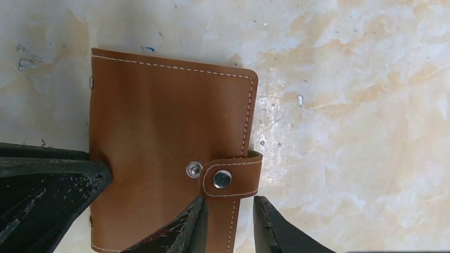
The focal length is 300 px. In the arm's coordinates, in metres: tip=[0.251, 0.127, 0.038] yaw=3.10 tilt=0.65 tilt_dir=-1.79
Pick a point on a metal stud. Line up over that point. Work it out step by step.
Metal stud: pixel (221, 178)
Where the gripper would land: (229, 194)
Gap right in the picture ≈ -0.003 m
Gap up in the picture ≈ 0.010 m
Picture right, in the arm's axes = (cos(yaw), sin(yaw)) = (cos(3.10), sin(3.10)) = (-0.999, 0.042)
Picture up, in the arm's axes = (-sin(yaw), cos(yaw)) = (-0.042, -0.999)
Move = gap right × picture right + gap up × picture up = -0.003 × (-0.999, 0.042) + 0.010 × (-0.042, -0.999) = (0.003, -0.010) m
New position = tip + move = (0.251, 0.127) + (0.003, -0.010) = (0.254, 0.117) m
Length of the move = √(0.003² + (-0.010)²) = 0.010 m
Lined up to begin with (within 0.02 m)? 0.010 < 0.02, so yes
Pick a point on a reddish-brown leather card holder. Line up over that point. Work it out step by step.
Reddish-brown leather card holder: pixel (171, 118)
Where the gripper would land: (229, 194)
Gap right in the picture ≈ -0.029 m
Gap up in the picture ≈ 0.041 m
Picture right, in the arm's axes = (cos(yaw), sin(yaw)) = (cos(3.10), sin(3.10)) = (-0.999, 0.042)
Picture up, in the arm's axes = (-sin(yaw), cos(yaw)) = (-0.042, -0.999)
Move = gap right × picture right + gap up × picture up = -0.029 × (-0.999, 0.042) + 0.041 × (-0.042, -0.999) = (0.027, -0.042) m
New position = tip + move = (0.251, 0.127) + (0.027, -0.042) = (0.278, 0.085) m
Length of the move = √(0.027² + (-0.042)²) = 0.050 m
Lined up to begin with (within 0.02 m)? 0.050 ≥ 0.02, so no
